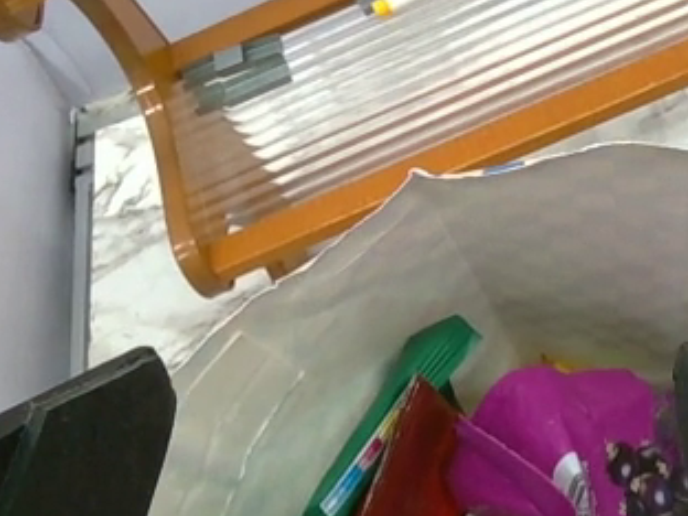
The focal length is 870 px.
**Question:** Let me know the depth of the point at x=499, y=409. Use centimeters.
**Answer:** approx. 28.1 centimeters

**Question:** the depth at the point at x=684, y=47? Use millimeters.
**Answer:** approx. 354 millimeters

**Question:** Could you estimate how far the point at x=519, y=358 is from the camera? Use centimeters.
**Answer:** approx. 41.6 centimeters

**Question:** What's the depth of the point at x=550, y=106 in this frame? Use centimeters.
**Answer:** approx. 36.4 centimeters

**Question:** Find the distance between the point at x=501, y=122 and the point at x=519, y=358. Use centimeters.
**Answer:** approx. 11.9 centimeters

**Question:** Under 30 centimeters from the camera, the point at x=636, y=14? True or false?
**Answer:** false

